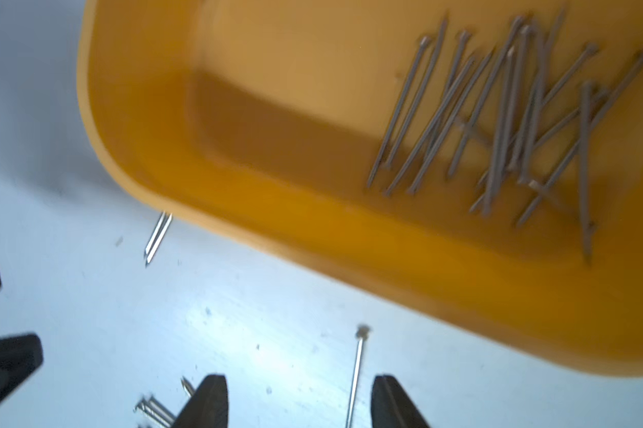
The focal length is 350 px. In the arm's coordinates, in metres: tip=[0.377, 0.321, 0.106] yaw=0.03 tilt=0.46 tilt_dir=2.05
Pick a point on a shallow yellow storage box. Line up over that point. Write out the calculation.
Shallow yellow storage box: at (263, 4)
Going straight down, the gripper lands at: (334, 285)
Error right in the image ≈ -0.040 m
Error up in the image ≈ 0.141 m
Image right, in the arm's axes = (cos(yaw), sin(yaw)) = (cos(0.03), sin(0.03)) = (1.000, 0.030)
Image up, in the arm's axes = (-sin(yaw), cos(yaw)) = (-0.030, 1.000)
Move = error right × image right + error up × image up = -0.040 × (1.000, 0.030) + 0.141 × (-0.030, 1.000) = (-0.044, 0.140) m
Goal = tip + move = (0.377, 0.321) + (-0.044, 0.140) = (0.333, 0.461) m
Length of the move = √((-0.044)² + 0.140²) = 0.147 m
Lined up before the move (within 0.02 m)? 0.147 ≥ 0.02, so no
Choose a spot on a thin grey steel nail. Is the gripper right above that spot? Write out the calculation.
Thin grey steel nail: at (424, 41)
Going straight down, the gripper lands at: (334, 285)
Error right in the image ≈ 0.043 m
Error up in the image ≈ 0.118 m
Image right, in the arm's axes = (cos(yaw), sin(yaw)) = (cos(0.03), sin(0.03)) = (1.000, 0.030)
Image up, in the arm's axes = (-sin(yaw), cos(yaw)) = (-0.030, 1.000)
Move = error right × image right + error up × image up = 0.043 × (1.000, 0.030) + 0.118 × (-0.030, 1.000) = (0.039, 0.119) m
Goal = tip + move = (0.377, 0.321) + (0.039, 0.119) = (0.416, 0.440) m
Length of the move = √(0.039² + 0.119²) = 0.125 m
Lined up (within 0.02 m)? 0.125 ≥ 0.02, so no
